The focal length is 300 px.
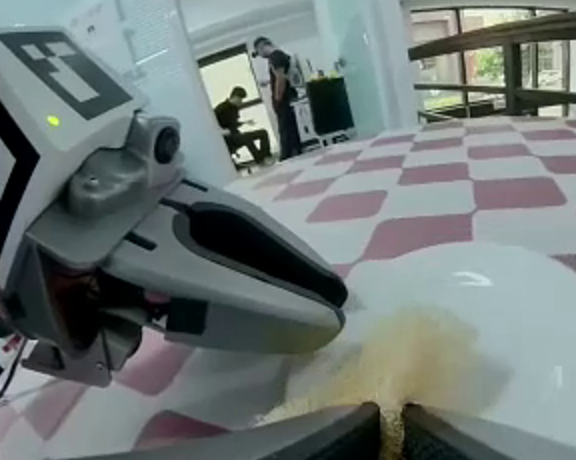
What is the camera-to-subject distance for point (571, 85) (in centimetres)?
337.1

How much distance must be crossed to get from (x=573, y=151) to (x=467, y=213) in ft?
0.702

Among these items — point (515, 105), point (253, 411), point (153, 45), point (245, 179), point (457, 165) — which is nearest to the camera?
point (253, 411)

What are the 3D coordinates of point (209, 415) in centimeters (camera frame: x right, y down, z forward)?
(-5.0, 10.1, 15.9)

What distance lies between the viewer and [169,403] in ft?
0.585

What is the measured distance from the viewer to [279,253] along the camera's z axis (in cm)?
17.9

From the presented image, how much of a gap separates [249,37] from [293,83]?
0.904 m

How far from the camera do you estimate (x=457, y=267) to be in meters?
0.150

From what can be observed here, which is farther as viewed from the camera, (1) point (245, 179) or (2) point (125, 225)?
(1) point (245, 179)

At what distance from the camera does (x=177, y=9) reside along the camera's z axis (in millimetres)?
1276

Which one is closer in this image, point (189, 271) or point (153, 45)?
point (189, 271)

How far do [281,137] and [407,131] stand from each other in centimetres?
285.5

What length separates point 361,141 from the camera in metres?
0.592

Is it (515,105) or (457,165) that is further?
(515,105)

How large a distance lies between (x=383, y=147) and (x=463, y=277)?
0.405m

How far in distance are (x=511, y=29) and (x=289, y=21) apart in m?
3.063

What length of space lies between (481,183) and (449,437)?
10.77 inches

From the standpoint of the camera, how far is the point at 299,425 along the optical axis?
0.087 m

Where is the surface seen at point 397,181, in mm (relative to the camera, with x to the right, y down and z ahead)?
(127, -61, 340)

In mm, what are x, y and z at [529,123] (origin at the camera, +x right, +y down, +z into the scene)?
(402, -202, 395)

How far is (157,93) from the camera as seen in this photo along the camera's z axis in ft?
4.711

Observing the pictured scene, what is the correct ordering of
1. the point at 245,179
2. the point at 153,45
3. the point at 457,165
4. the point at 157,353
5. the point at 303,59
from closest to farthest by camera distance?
the point at 157,353, the point at 457,165, the point at 245,179, the point at 153,45, the point at 303,59

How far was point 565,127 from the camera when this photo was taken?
0.333 meters
